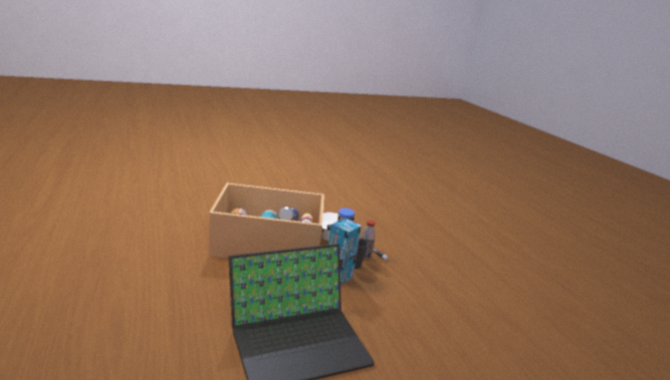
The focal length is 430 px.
Question: Work out how far the laptop near (292, 317) is from the bottle near (369, 238). Answer in meters.
Answer: Approximately 0.45 m

Question: Which of these is closer to the viewer: the laptop near (292, 317) or the bottle near (369, 238)?
Answer: The laptop

Question: Give me the depth of pixel (258, 355). Answer in meters.
Answer: Approximately 1.09 m

Question: What distance separates pixel (278, 292) from the camera, in meters?
Answer: Approximately 1.22 m

Question: What depth does the camera see pixel (595, 354) at, in meters?
Answer: Approximately 1.29 m

